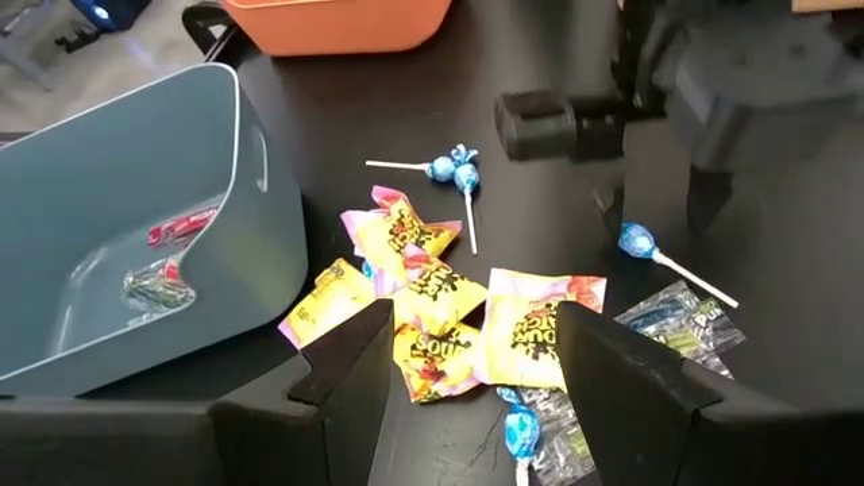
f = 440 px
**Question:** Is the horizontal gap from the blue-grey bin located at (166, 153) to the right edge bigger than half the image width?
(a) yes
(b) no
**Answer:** a

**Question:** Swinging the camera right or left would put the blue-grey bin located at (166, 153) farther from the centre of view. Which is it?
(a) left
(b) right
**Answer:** b

